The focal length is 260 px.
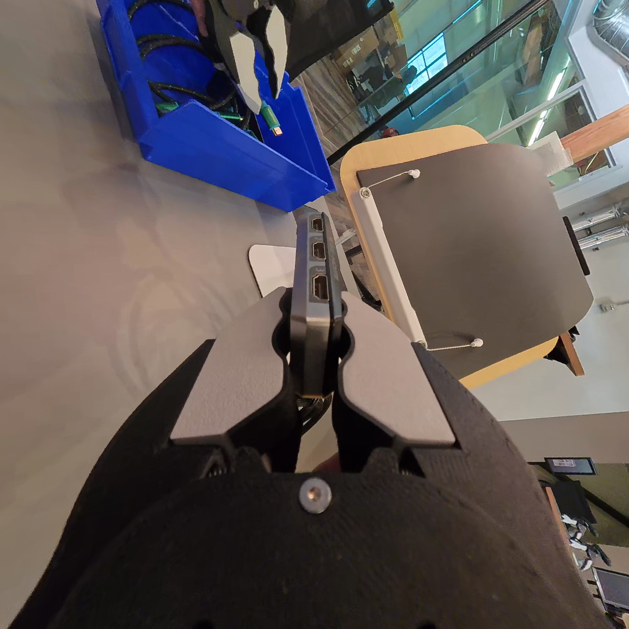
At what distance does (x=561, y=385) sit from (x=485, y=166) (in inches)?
187.09

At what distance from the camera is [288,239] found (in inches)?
18.94

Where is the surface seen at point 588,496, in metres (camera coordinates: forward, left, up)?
(4.928, -5.117, -3.404)

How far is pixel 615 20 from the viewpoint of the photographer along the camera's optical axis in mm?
2249

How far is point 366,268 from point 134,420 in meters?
2.879

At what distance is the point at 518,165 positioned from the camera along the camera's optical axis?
410mm

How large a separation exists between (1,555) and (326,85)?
514.9 cm

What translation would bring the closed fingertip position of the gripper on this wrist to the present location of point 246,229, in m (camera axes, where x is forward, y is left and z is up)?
(0.254, 0.103, 0.117)

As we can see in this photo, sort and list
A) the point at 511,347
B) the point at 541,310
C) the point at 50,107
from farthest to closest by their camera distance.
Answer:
the point at 541,310
the point at 511,347
the point at 50,107

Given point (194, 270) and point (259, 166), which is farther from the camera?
point (259, 166)

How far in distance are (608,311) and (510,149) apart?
443.1 centimetres

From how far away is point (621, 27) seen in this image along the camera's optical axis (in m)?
2.242

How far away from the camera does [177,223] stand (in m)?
0.303

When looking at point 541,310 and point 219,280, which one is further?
point 541,310

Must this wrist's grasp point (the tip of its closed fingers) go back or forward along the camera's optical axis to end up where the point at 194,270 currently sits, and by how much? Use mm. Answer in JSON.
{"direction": "forward", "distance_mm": 158}

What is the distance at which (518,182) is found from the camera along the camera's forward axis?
40.4cm

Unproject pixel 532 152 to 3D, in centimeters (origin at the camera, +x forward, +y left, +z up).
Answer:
(44.7, -36.9, 27.4)

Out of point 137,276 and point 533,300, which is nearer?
point 137,276

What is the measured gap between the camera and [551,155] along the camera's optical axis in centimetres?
122.7

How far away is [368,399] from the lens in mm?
72

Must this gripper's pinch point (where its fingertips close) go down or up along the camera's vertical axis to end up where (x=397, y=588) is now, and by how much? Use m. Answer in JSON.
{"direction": "down", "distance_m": 0.051}

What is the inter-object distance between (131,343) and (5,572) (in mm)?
143

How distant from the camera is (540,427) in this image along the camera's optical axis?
4.617 meters

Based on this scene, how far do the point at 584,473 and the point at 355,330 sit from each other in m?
3.441

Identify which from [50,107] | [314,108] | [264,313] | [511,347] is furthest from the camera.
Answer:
[314,108]

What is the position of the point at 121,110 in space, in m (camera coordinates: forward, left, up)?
(0.292, 0.213, 0.225)

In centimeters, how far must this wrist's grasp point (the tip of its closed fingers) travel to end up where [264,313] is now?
4.3
